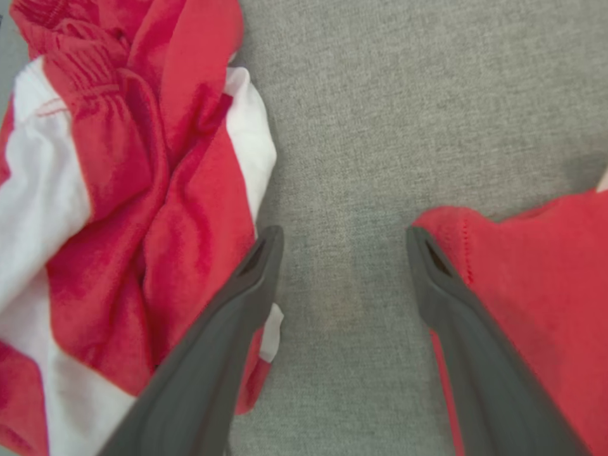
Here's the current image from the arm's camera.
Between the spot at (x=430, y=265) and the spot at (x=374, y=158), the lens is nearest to the spot at (x=430, y=265).
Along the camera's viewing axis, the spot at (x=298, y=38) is 13 centimeters out.
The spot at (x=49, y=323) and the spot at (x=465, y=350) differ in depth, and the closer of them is the spot at (x=465, y=350).
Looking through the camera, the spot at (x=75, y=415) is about 11 centimeters away.
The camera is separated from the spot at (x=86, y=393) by 11 centimeters.
